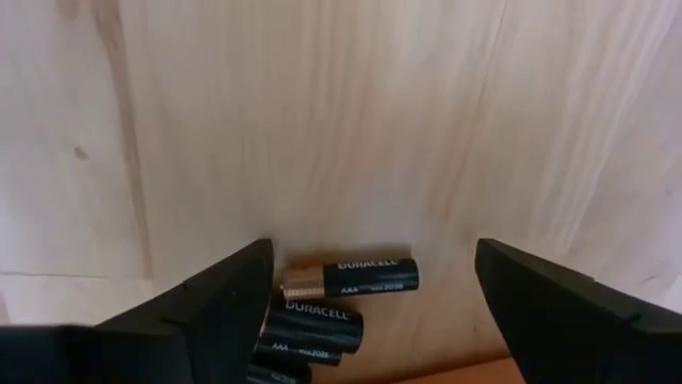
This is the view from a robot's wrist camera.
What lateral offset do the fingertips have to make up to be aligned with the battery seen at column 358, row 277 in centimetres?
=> 0.6 cm to the left
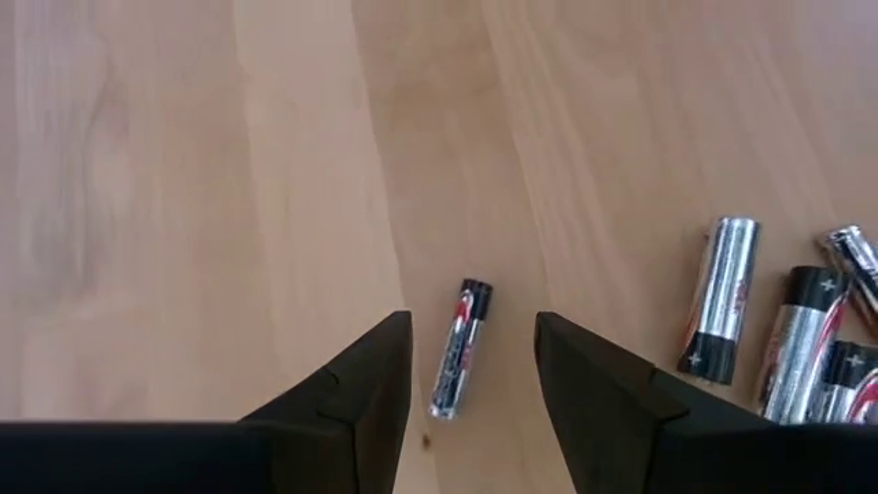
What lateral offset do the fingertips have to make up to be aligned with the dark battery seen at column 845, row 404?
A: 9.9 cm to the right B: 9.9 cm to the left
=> A
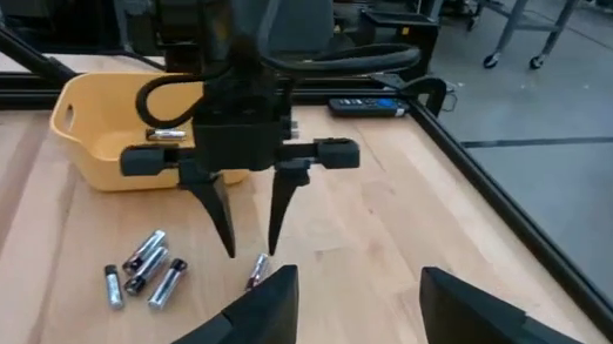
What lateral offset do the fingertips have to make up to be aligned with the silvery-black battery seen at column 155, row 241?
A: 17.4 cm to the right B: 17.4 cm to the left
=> B
